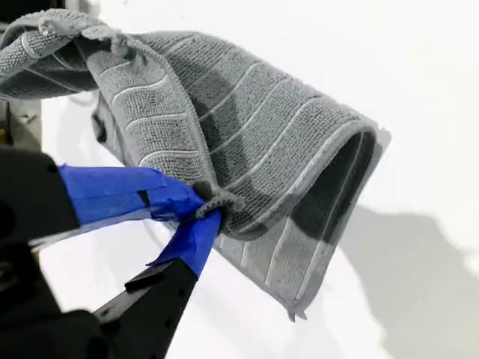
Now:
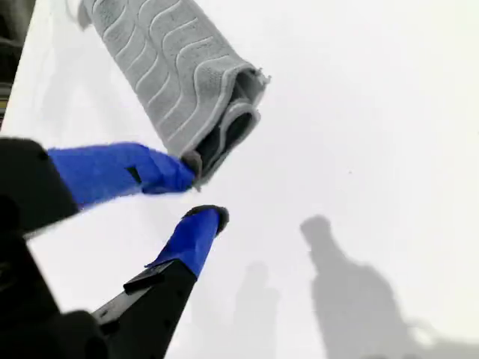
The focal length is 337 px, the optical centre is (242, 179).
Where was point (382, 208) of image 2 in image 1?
out of view
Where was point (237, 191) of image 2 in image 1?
[352, 306]
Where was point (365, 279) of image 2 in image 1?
out of view
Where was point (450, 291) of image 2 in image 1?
out of view
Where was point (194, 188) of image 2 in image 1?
[288, 314]
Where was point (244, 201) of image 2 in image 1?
[369, 318]
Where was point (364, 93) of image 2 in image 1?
out of view
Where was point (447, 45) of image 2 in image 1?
out of view
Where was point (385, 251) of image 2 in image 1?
out of view
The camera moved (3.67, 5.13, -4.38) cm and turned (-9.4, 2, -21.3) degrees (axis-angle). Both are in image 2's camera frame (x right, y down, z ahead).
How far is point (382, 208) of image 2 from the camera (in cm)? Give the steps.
In image 1: out of view, so can't triangulate
Depth ≈ 18.5 cm
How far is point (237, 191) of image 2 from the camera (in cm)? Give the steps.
In image 1: (352, 306)
Lens distortion: small
Without the rotation = (352, 306) rotated by (9.4, -2, 21.3) degrees = (294, 273)
Disparity in y = 273 - 191 = 82 px
Pixels from centre = 273 - 179 = 94 px
Depth = (focal length * move down - pixels from centre * move ahead) / disparity = (337 * 5.13 - 94 * (-4.38)) / 82 = (1728.81 - (-411.72)) / 82 = 2140.53 / 82 = 26.1 cm
